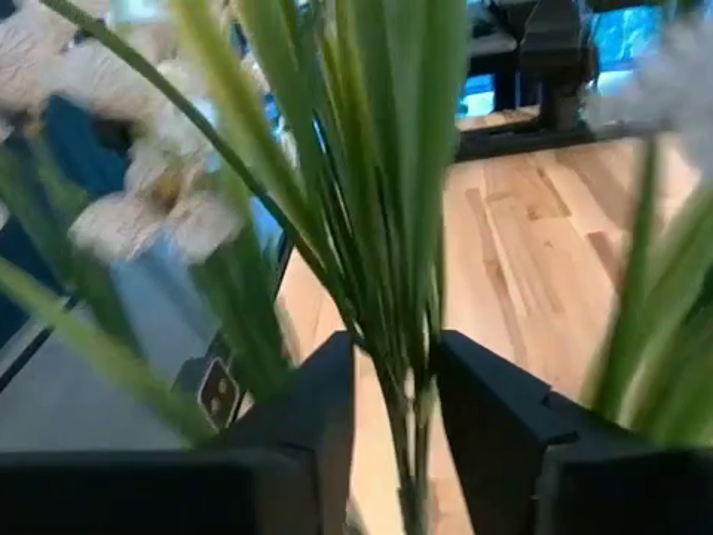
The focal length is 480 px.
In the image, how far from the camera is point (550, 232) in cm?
50.8

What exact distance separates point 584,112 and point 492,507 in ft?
2.307

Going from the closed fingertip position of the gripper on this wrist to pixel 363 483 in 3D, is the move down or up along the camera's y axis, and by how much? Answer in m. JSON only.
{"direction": "down", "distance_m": 0.120}

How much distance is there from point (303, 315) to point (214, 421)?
0.497 ft

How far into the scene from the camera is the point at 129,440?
1.573 m

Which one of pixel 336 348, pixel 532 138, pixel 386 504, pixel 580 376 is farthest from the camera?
pixel 532 138

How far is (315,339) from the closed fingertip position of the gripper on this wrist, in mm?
336

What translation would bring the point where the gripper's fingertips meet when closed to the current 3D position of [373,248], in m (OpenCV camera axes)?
(-0.007, -0.023, -0.014)

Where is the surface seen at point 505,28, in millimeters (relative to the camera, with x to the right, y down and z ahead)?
(317, -507, 1022)

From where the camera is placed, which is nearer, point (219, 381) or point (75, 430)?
point (219, 381)

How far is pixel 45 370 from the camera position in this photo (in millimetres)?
1953

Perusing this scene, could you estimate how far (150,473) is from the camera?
0.112ft

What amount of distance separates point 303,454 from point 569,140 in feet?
2.307

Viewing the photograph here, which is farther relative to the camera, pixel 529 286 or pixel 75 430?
pixel 75 430

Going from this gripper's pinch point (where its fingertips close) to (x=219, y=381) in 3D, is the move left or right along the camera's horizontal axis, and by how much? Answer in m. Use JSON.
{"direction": "left", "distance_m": 0.113}

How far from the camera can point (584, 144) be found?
0.663m

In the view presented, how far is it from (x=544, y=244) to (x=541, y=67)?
0.257 m

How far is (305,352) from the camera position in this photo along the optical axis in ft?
1.403

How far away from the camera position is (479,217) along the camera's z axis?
1.839 ft

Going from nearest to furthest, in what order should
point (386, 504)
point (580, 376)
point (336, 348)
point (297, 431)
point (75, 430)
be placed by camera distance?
point (297, 431) < point (336, 348) < point (386, 504) < point (580, 376) < point (75, 430)

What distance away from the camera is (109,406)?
1.712 meters

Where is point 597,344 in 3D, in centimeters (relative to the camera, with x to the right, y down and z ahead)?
(18.6, 5.9, 37.0)

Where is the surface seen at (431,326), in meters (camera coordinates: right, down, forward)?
(0.016, 0.013, 0.104)

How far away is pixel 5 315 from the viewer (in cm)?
207.2

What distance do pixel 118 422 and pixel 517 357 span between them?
1643 mm

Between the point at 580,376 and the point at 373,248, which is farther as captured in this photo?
the point at 580,376
